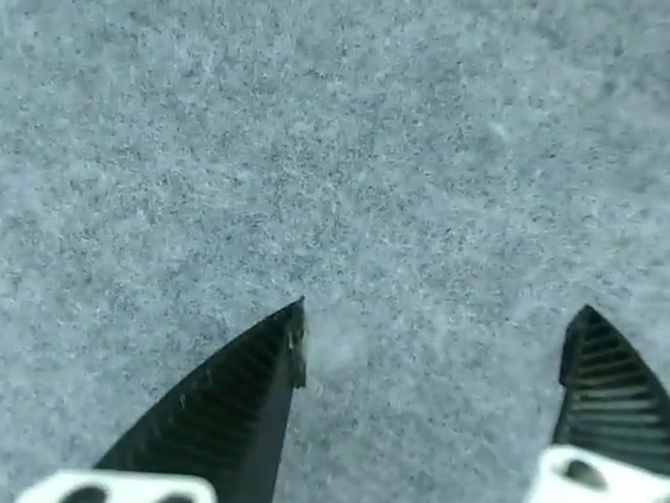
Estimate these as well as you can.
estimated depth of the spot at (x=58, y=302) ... 18.0 cm
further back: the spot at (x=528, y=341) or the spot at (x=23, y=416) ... The spot at (x=23, y=416)
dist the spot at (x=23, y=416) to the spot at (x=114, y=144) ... 9.9 cm
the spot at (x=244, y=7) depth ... 15.9 cm
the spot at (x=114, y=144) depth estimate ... 17.1 cm
